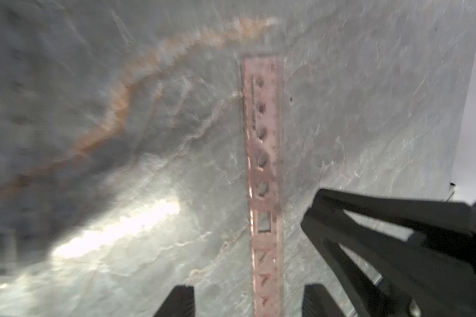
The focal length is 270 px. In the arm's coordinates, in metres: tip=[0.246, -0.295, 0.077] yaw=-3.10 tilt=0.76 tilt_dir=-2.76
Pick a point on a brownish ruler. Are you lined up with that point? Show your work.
Brownish ruler: pixel (264, 175)
Going straight down, the gripper lands at: (167, 232)
Offset right in the image ≈ 0.069 m
Offset up in the image ≈ 0.013 m
Image right, in the arm's axes = (cos(yaw), sin(yaw)) = (cos(-3.10), sin(-3.10)) = (-0.999, -0.042)
Image up, in the arm's axes = (-sin(yaw), cos(yaw)) = (0.042, -0.999)
Move = offset right × image right + offset up × image up = 0.069 × (-0.999, -0.042) + 0.013 × (0.042, -0.999) = (-0.068, -0.016) m
New position = tip + move = (0.246, -0.295) + (-0.068, -0.016) = (0.178, -0.311) m
Distance to move = √((-0.068)² + (-0.016)²) = 0.070 m
Lined up (within 0.02 m)? 0.070 ≥ 0.02, so no
